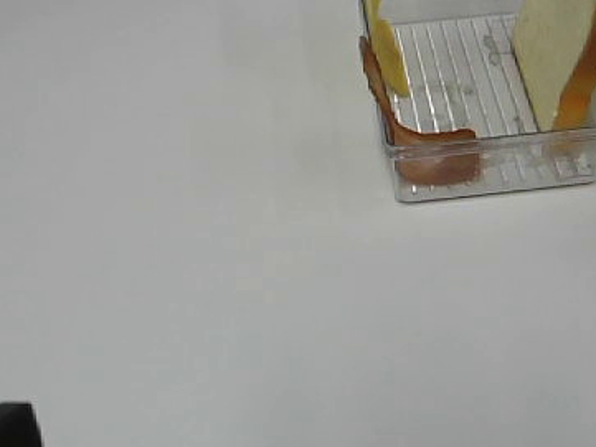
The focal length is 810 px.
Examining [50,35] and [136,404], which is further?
[50,35]

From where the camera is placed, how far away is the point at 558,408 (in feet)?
1.246

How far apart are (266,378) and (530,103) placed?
0.251 m

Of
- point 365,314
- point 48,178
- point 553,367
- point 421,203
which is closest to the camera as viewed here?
point 553,367

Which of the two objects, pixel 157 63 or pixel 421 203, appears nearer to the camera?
pixel 421 203

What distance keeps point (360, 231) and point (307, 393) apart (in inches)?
4.22

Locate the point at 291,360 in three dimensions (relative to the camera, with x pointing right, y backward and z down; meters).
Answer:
(-0.003, -0.414, 0.070)

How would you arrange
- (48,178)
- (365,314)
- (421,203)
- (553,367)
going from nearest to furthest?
(553,367) → (365,314) → (421,203) → (48,178)

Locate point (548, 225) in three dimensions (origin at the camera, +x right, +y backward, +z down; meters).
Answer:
(0.143, -0.455, 0.001)

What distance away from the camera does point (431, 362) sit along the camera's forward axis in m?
0.404

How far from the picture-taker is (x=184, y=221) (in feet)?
1.590

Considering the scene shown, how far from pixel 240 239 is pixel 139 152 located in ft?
0.337

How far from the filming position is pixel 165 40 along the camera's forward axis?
602 millimetres

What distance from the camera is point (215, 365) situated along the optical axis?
417 millimetres

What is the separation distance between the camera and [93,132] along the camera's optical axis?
1.783 feet

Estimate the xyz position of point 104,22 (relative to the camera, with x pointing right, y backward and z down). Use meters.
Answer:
(-0.142, -0.624, -0.149)

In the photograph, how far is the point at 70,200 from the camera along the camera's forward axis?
50.4 cm

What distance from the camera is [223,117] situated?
54.2 centimetres

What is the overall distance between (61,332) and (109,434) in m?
0.070

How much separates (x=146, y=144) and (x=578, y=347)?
29.4 cm

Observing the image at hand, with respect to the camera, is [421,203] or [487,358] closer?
[487,358]

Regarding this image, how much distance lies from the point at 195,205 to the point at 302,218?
0.217 ft

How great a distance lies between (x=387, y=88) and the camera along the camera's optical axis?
531 millimetres
